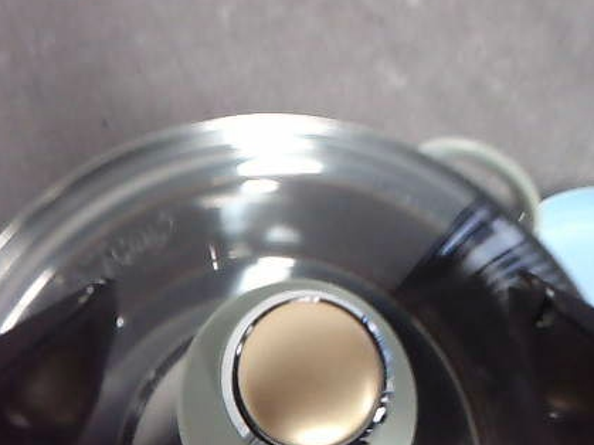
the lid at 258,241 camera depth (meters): 0.287
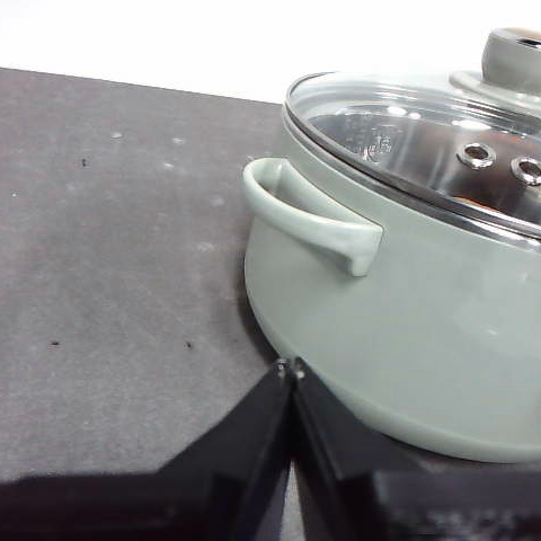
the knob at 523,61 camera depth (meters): 0.248
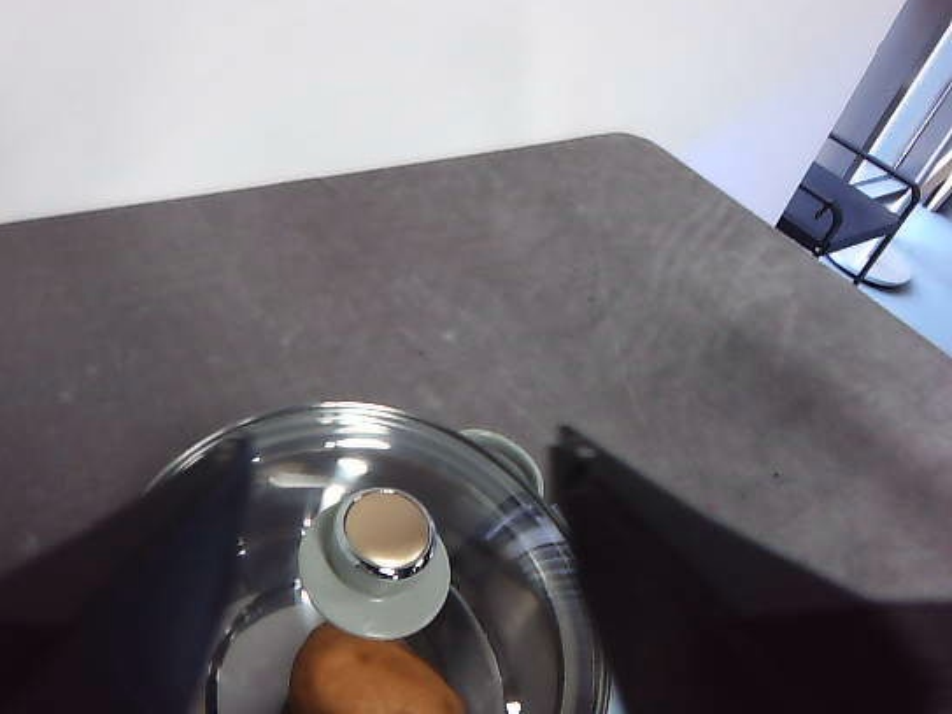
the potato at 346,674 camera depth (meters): 0.369
